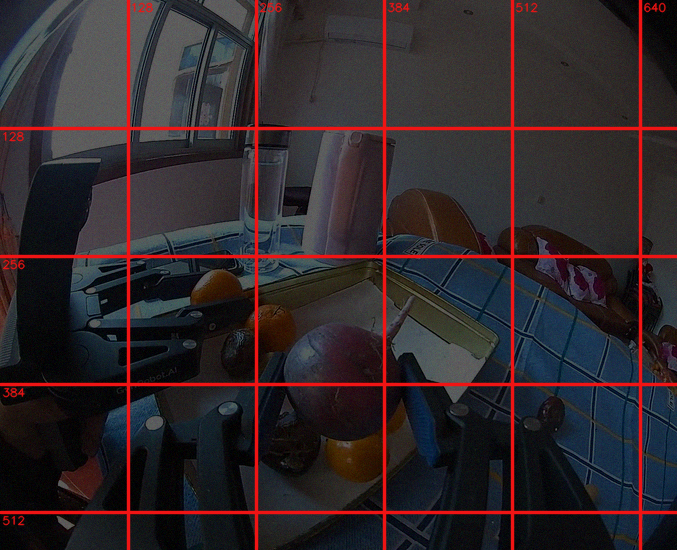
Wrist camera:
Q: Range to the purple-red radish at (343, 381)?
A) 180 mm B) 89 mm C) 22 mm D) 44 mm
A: B) 89 mm
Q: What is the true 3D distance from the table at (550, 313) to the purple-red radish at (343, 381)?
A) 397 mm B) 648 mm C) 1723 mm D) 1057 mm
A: A) 397 mm
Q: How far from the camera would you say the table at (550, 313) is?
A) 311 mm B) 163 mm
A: A) 311 mm
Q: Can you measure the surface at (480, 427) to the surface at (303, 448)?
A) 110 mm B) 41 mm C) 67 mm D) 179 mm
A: A) 110 mm
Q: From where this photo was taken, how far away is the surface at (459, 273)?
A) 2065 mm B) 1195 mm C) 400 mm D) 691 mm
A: C) 400 mm
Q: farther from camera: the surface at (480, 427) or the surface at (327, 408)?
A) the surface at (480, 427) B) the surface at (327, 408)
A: B) the surface at (327, 408)
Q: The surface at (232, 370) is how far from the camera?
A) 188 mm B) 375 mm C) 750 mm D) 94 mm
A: A) 188 mm
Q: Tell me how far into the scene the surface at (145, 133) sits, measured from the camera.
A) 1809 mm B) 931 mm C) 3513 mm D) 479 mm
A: B) 931 mm
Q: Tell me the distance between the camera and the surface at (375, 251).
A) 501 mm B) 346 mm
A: A) 501 mm
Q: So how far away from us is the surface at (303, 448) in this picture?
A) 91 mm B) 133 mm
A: B) 133 mm
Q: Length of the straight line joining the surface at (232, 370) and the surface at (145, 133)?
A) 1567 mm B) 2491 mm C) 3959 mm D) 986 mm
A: A) 1567 mm
